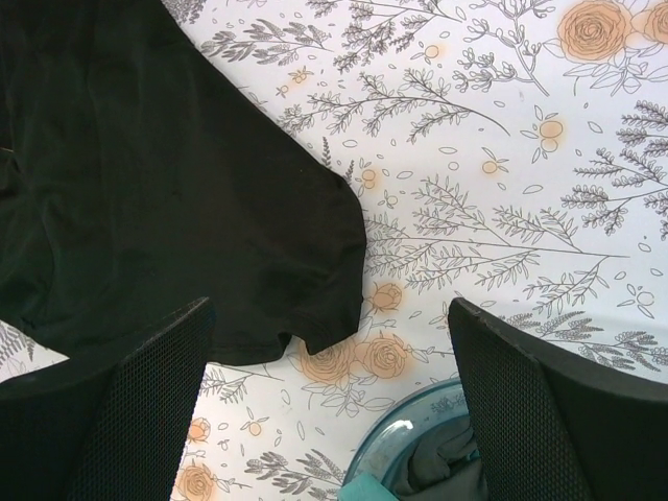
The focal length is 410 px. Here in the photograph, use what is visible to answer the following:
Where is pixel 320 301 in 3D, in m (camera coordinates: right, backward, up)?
(-0.009, -0.279, -0.031)

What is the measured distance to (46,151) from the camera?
36.2 cm

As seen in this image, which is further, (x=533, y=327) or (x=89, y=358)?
(x=533, y=327)

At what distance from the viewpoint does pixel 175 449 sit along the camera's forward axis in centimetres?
11.4

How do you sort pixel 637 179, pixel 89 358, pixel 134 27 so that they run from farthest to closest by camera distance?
pixel 134 27 > pixel 637 179 > pixel 89 358

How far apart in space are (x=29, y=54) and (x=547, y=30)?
1.434ft

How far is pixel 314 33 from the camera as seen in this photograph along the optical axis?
301mm

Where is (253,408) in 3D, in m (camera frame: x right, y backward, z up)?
(-0.058, -0.292, -0.109)

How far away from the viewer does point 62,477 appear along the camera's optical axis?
0.068 m

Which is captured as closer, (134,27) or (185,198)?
(185,198)

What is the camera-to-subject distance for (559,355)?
9.2 centimetres

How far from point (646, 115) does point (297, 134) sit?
21.9cm

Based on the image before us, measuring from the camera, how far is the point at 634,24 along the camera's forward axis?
24.3cm

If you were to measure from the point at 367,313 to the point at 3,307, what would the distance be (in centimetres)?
33.0

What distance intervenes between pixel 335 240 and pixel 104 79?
0.254 meters

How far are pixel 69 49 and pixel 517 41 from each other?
0.374 meters

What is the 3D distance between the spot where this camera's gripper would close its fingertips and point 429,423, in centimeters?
7.6

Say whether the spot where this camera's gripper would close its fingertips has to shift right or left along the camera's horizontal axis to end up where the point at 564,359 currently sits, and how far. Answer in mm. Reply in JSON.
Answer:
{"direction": "right", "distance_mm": 52}

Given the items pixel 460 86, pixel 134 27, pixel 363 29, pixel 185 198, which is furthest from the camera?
pixel 134 27

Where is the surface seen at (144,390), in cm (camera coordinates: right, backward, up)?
(-4.4, -9.5, -3.2)

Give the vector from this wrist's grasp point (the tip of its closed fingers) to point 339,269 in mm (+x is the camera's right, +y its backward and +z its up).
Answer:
(5, -131, 9)

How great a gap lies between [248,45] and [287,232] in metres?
0.151

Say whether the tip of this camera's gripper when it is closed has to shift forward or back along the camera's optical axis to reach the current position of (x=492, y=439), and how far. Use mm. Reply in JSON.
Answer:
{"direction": "back", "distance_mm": 41}

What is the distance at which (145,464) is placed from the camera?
9.6 cm

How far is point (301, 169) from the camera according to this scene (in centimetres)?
29.5

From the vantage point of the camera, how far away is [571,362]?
88 mm
